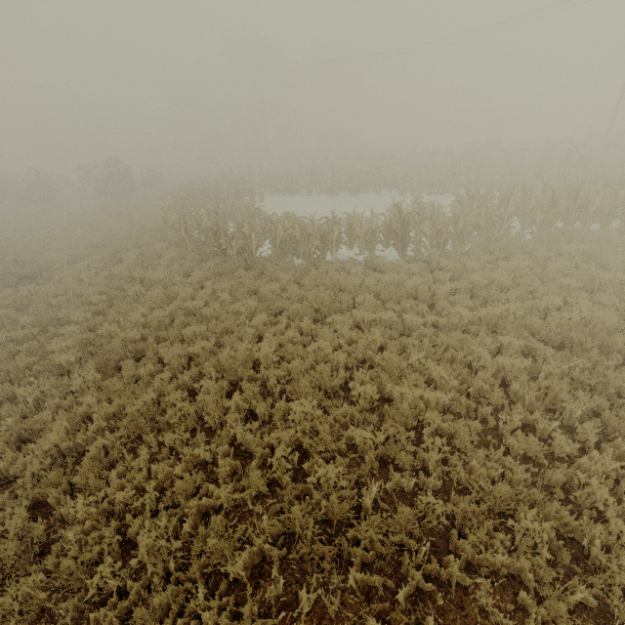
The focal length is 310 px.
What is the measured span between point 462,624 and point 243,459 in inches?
144

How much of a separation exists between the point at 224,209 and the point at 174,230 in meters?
4.00

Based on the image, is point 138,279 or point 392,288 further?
point 138,279

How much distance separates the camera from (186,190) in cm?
2306

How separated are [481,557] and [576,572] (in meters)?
1.16

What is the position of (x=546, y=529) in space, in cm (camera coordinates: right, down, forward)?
(289, 268, 386)

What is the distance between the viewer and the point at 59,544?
4.46 meters

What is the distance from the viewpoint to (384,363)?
6.49 meters

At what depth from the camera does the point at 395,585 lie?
387 centimetres

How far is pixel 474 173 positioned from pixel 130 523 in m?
25.9

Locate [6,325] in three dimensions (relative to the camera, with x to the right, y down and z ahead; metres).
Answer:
(-9.71, 0.42, 9.91)

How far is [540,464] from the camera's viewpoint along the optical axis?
4965mm

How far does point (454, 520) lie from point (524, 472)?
1.32m

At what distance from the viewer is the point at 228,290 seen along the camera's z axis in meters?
10.3

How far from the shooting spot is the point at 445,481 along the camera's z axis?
4.88m

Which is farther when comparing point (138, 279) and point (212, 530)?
point (138, 279)

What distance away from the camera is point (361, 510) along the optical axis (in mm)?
4648

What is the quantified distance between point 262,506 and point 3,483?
4.84 meters

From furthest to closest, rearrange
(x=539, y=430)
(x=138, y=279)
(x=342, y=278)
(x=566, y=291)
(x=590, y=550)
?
(x=138, y=279) → (x=342, y=278) → (x=566, y=291) → (x=539, y=430) → (x=590, y=550)

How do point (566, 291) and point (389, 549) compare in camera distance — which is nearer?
point (389, 549)

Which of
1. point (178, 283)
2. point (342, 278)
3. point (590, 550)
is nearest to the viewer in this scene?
point (590, 550)
